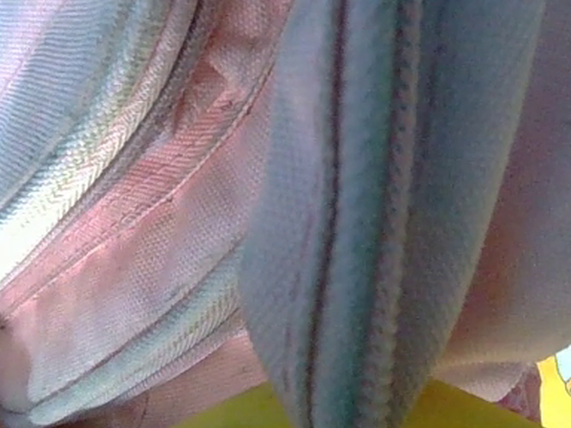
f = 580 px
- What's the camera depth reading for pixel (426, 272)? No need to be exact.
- about 3 inches
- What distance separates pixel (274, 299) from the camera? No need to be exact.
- about 3 inches
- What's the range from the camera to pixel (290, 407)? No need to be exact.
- about 3 inches
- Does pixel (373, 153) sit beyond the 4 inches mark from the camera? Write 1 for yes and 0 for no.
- 0
